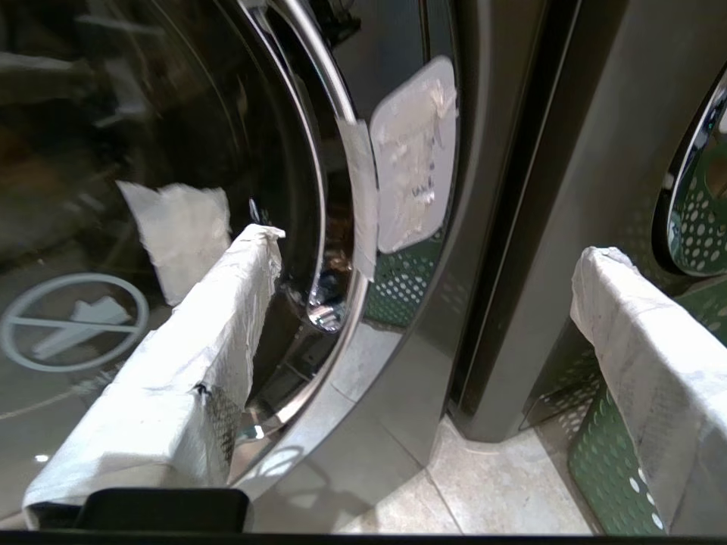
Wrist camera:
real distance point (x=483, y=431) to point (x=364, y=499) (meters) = 0.19
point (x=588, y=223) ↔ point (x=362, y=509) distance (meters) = 0.48
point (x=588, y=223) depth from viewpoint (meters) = 0.38
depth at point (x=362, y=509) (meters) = 0.66
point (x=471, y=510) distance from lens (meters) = 0.68
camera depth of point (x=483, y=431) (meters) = 0.69
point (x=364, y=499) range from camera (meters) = 0.62
